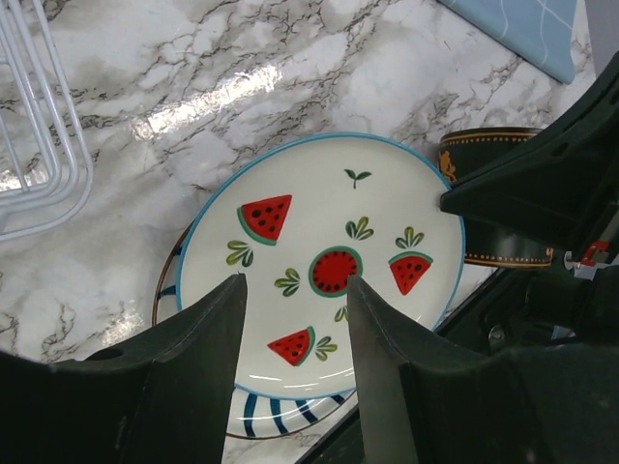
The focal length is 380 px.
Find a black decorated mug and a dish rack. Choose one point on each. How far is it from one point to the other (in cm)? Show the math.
Black decorated mug: pixel (465, 150), depth ≈ 31.5 cm
Dish rack: pixel (45, 161), depth ≈ 21.4 cm
Difference in the image plane ≈ 28.2 cm
Depth difference = 31.5 − 21.4 = 10.1 cm
Total distance = √(difference in the image plane² + depth difference²) = √(28.2² + 10.1²) = 30.0 cm
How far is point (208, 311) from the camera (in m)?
0.102
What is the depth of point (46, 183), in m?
0.216
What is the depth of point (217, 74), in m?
0.260
